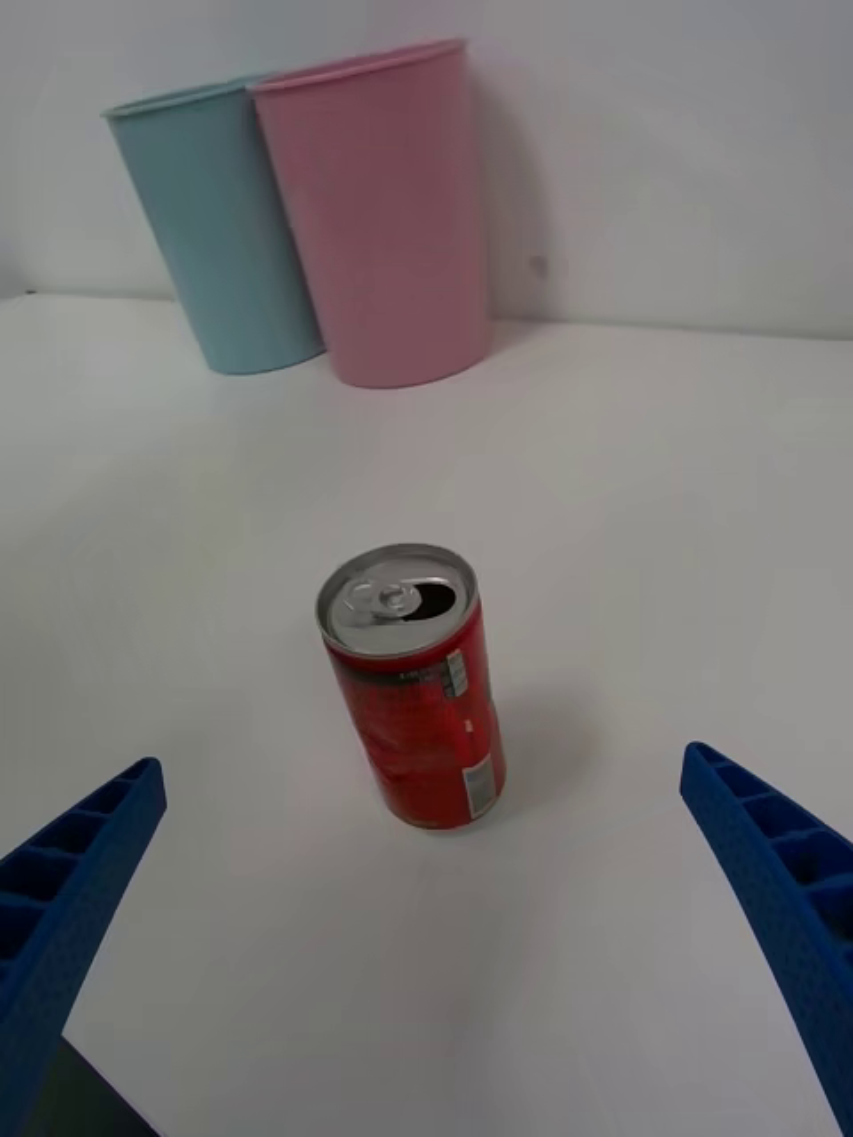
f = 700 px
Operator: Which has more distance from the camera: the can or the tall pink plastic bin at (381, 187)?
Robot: the tall pink plastic bin
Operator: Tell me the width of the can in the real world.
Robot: 4.8 cm
